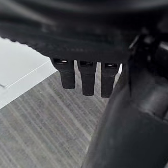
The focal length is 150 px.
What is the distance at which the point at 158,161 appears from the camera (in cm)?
5.2

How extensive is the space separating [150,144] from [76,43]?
48 millimetres

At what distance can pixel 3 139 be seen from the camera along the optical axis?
64.9cm

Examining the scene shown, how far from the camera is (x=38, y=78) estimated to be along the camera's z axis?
67.0 centimetres

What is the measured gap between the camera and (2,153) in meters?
0.633

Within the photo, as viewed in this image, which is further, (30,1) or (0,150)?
(0,150)

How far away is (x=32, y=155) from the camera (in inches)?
24.33

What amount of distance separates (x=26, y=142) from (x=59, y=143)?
12.6 cm

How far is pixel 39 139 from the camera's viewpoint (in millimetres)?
633

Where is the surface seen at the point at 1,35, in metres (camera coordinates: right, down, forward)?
(-0.032, -0.019, 0.070)

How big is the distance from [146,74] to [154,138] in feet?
0.076

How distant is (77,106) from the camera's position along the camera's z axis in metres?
0.654

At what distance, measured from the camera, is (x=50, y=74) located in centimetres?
70.2

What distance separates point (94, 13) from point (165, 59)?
0.027 meters

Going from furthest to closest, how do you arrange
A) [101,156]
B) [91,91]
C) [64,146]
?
[64,146] > [91,91] > [101,156]

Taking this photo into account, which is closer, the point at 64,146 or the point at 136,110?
the point at 136,110

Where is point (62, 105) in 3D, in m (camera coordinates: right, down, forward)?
(-0.088, 0.092, 0.662)
